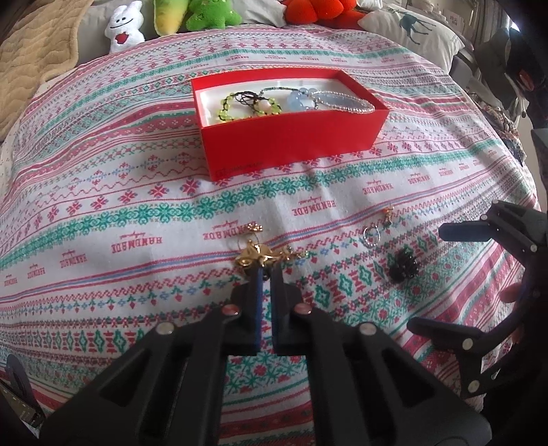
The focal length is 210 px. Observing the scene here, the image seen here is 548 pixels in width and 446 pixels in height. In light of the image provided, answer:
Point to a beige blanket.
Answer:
(31, 62)

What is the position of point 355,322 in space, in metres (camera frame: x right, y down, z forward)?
(0.059, 0.069, 0.115)

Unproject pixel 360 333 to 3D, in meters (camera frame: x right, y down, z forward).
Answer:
(0.035, 0.043, 0.063)

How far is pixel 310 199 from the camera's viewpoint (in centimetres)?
17.1

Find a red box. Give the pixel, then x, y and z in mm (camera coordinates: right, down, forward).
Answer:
(291, 137), at (22, -64, 163)

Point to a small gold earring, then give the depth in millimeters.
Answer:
(387,214), 166 millimeters

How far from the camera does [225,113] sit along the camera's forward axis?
163mm

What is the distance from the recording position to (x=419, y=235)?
15.3 cm

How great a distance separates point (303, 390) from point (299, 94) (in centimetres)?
24.0

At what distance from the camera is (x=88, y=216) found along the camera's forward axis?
129mm

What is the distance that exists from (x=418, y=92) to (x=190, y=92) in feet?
1.494

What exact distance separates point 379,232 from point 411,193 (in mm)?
72

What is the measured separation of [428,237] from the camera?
15.2 cm

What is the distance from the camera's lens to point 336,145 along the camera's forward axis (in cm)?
19.0

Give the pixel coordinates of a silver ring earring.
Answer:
[371, 237]

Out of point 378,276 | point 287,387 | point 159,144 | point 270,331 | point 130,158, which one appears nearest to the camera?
point 287,387

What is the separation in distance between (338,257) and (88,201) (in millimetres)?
217

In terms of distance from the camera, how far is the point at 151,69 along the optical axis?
0.274 metres

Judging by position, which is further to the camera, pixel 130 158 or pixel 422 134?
pixel 422 134

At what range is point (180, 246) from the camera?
0.138 meters

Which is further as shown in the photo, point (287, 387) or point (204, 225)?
point (204, 225)
